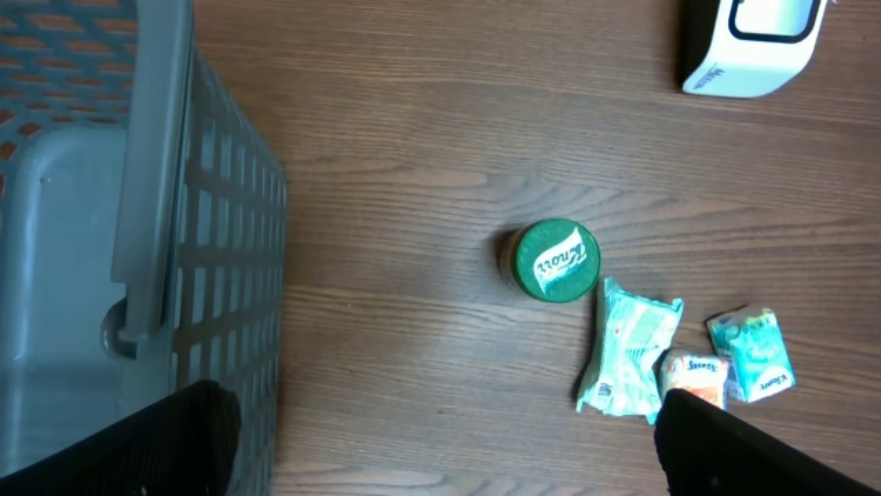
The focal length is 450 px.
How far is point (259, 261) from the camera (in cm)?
30.5
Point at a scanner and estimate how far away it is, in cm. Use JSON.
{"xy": [757, 40], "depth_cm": 37.2}
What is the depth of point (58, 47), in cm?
25.4
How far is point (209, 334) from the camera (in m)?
0.22
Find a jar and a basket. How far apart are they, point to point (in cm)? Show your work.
Jar: pixel (554, 259), depth ≈ 33.5 cm
Basket: pixel (138, 207), depth ≈ 14.8 cm
Difference across the image ≈ 18.7 cm
Depth difference = 33.5 − 14.8 = 18.7 cm
Straight-line distance = √(difference across the image² + depth difference²) = √(18.7² + 18.7²) = 26.4 cm
